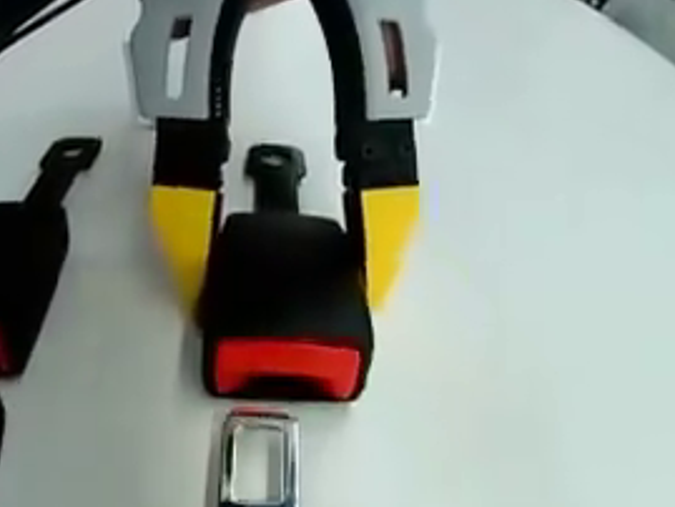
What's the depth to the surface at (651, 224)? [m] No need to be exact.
0.33 meters.
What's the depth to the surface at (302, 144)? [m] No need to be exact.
0.30 meters.
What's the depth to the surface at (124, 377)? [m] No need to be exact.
0.16 meters.
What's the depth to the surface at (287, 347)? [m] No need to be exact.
0.16 meters.
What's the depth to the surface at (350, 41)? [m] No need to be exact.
0.18 meters.
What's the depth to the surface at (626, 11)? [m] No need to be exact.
1.31 meters.
